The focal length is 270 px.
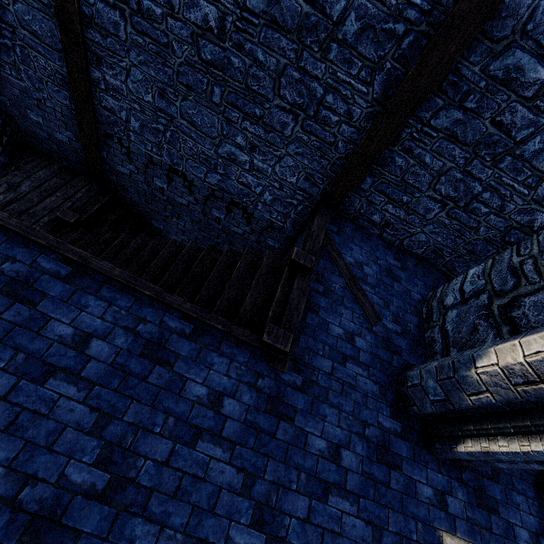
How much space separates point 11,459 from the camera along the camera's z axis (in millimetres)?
2164

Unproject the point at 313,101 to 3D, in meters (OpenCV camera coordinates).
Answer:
(0.64, -2.64, 4.22)

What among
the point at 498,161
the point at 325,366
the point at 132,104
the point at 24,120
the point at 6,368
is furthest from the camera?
the point at 24,120

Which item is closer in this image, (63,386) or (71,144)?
(63,386)

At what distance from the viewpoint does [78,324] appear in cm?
282

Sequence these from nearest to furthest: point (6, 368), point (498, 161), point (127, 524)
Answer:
1. point (127, 524)
2. point (6, 368)
3. point (498, 161)

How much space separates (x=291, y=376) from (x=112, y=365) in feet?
6.52

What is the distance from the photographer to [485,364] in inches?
112

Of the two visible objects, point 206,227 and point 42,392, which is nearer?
point 42,392

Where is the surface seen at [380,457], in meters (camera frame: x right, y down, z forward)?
(1.30, 2.24, 3.27)

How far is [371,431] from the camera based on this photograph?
341 centimetres

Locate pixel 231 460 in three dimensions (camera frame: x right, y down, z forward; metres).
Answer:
(-0.40, 1.87, 2.71)

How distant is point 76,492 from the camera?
220 centimetres

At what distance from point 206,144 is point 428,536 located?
661 cm

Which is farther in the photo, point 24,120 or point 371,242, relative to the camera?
point 24,120

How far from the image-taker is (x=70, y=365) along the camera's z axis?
2615 mm

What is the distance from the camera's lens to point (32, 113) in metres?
6.01

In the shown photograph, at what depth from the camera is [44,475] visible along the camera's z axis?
219cm

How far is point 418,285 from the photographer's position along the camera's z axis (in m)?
5.33

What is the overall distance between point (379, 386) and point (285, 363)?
1.47 meters

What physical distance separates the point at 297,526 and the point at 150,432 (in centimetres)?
169

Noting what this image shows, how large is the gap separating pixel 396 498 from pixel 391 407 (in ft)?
3.21

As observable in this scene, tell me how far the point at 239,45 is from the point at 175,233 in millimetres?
4811
